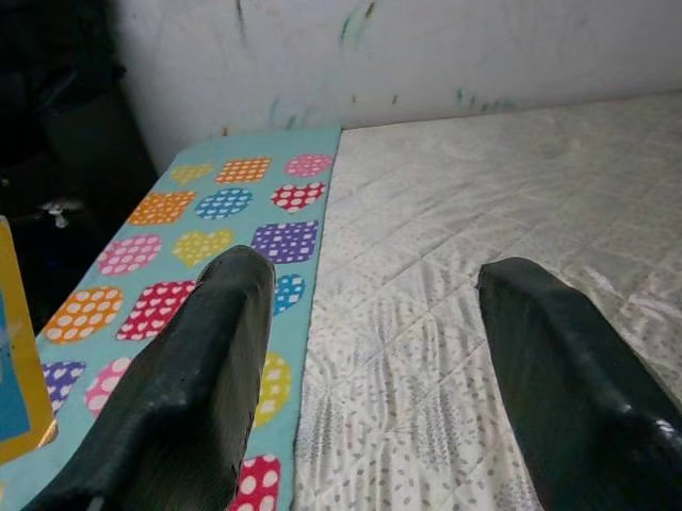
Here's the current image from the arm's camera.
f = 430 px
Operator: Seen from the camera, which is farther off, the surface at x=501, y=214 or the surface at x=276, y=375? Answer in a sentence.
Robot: Checking the surface at x=501, y=214 against the surface at x=276, y=375, the farther from the camera turns out to be the surface at x=501, y=214.
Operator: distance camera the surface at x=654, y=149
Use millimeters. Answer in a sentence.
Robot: From the viewpoint of this photo, the surface at x=654, y=149 is 920 mm away.
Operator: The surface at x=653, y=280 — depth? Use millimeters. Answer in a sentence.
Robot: The scene depth at the surface at x=653, y=280 is 618 mm.
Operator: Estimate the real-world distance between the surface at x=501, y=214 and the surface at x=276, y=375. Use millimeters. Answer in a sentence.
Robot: The 3D distance between the surface at x=501, y=214 and the surface at x=276, y=375 comes to 500 mm.
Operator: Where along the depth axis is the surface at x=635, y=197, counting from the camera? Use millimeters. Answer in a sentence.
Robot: The distance from the camera to the surface at x=635, y=197 is 790 mm.
